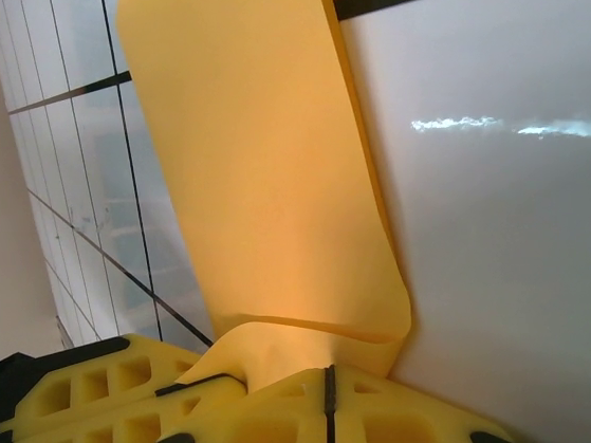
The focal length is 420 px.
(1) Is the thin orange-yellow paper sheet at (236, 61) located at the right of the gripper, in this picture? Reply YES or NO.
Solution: NO
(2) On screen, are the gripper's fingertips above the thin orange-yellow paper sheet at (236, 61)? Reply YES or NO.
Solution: NO
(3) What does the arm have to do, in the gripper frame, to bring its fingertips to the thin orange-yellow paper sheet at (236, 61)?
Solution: left: 2.2 cm, then up: 6.6 cm, then forward: 3.4 cm
